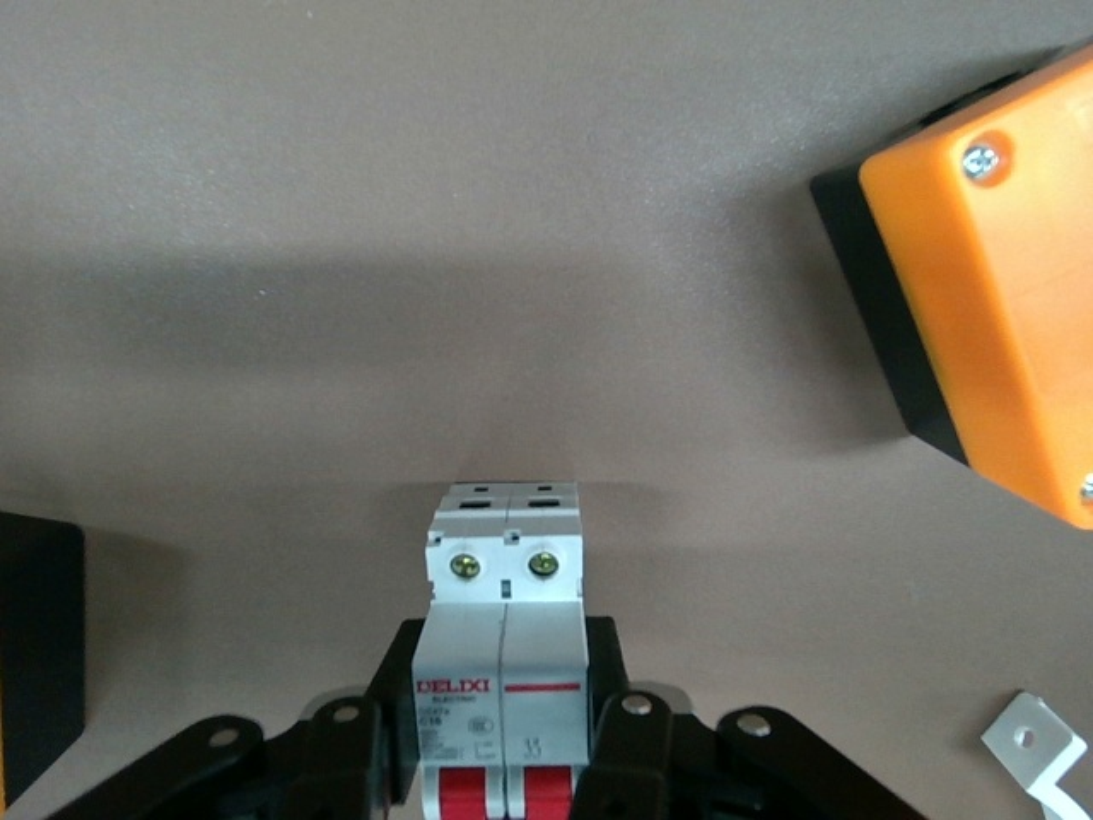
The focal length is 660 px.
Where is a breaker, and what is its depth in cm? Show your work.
Pixel: (502, 648)
Edges: (415, 653), (585, 650)
Apparent size = √((585 - 415)² + (653 - 650)²) = 170 px
Physical size ≈ 3.5 cm
Depth = focal length × physical size / apparent size = 660 × 3.5 / 170 = 13.6 cm
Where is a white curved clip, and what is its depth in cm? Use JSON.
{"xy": [1030, 738], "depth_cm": 19.4}
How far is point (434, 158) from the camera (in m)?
0.17
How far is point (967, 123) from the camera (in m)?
0.11
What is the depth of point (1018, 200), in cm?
10.8
